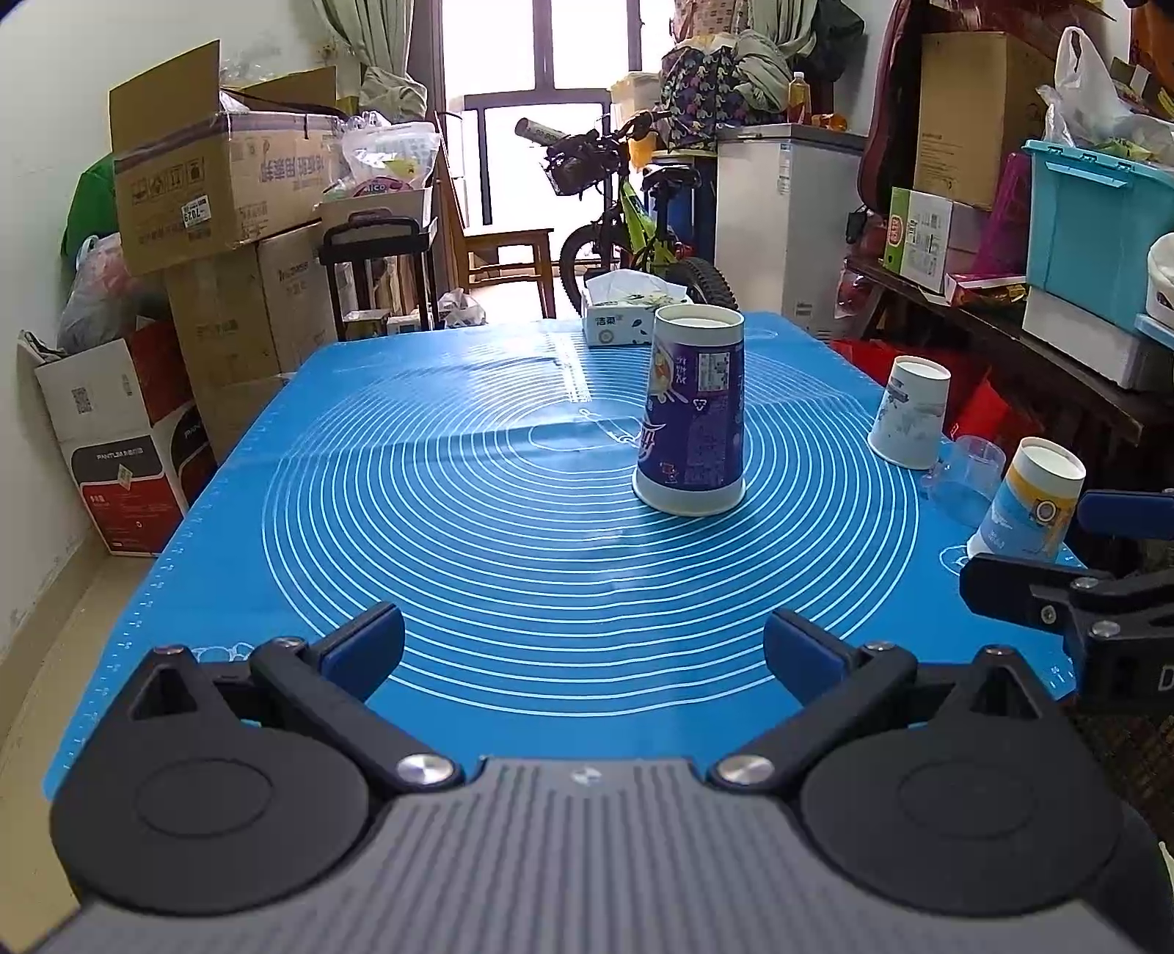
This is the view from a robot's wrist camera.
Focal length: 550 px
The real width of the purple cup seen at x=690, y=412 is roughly six centimetres.
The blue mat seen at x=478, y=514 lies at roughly thirty-seven centimetres from the camera.
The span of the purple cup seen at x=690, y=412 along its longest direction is fourteen centimetres.
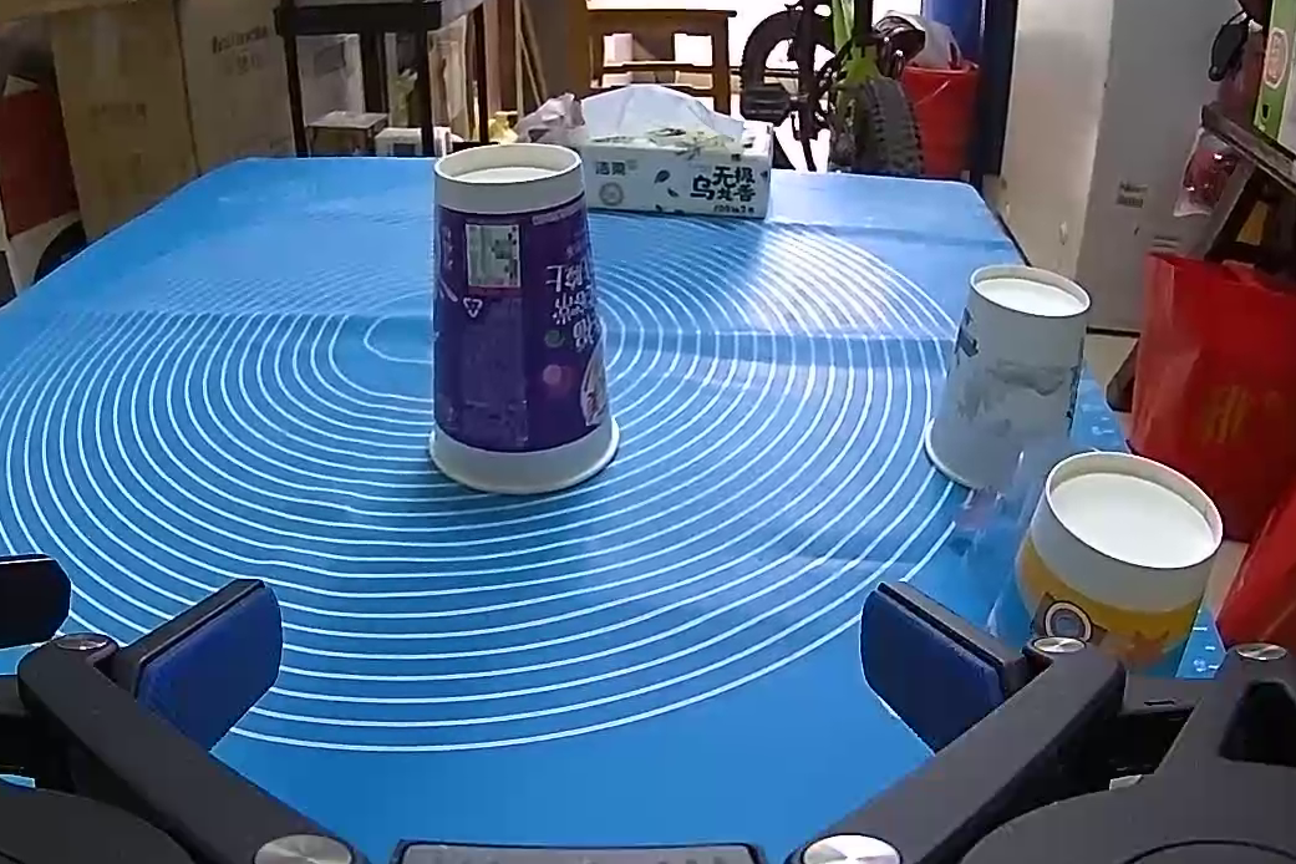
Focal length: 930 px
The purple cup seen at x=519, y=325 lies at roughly thirty-five centimetres from the camera.
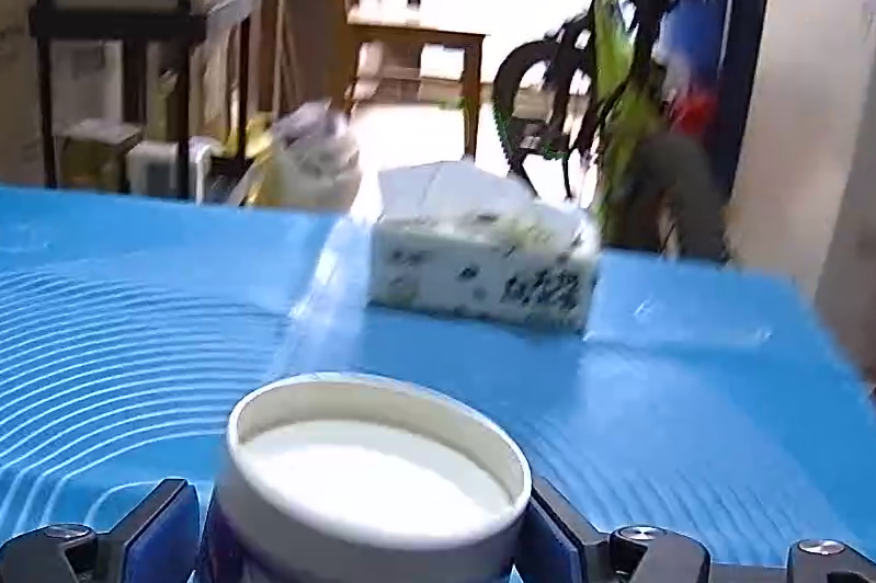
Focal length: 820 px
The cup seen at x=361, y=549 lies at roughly thirteen centimetres from the camera.
